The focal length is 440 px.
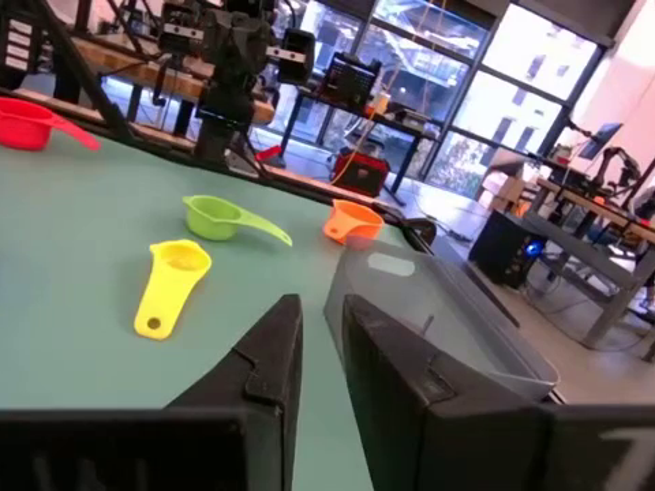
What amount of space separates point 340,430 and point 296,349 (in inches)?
10.33

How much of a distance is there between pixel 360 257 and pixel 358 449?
0.656 ft

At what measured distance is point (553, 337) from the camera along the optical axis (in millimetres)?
3094

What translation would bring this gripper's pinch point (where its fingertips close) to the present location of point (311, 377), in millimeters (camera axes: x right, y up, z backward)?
(-14, -89, -249)

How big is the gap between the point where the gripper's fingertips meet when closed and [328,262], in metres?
0.475

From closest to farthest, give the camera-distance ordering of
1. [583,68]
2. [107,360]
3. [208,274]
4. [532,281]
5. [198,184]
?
[107,360] < [208,274] < [198,184] < [532,281] < [583,68]

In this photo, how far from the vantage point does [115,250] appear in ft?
1.340

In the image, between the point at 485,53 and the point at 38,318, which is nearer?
the point at 38,318

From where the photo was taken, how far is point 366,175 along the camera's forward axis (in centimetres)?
414.2

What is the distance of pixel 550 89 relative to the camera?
455.6cm

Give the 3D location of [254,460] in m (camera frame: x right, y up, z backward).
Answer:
(-0.007, -0.020, -0.041)

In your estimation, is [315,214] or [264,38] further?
[315,214]

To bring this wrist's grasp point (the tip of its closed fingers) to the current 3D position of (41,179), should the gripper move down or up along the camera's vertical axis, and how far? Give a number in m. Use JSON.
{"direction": "up", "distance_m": 0.095}

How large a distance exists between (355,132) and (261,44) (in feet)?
12.673

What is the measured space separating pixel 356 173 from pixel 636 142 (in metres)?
2.329

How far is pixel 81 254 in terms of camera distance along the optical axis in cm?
37.9

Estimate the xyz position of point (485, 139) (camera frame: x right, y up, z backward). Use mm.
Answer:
(1611, 1091, -4695)

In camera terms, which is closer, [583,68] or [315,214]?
[315,214]

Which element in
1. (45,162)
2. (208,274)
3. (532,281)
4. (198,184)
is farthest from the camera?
(532,281)

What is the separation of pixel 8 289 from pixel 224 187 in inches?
16.54

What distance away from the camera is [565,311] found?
353.5 centimetres

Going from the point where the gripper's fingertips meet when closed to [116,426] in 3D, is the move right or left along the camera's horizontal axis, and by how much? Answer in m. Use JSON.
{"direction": "left", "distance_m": 0.017}

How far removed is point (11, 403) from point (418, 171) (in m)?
4.739

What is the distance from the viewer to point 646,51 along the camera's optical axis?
12.961 feet

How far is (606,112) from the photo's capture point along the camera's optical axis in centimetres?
415.8

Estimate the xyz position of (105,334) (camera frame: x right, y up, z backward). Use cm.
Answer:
(-15.9, -6.4, -30.3)

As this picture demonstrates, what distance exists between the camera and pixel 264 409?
0.056m
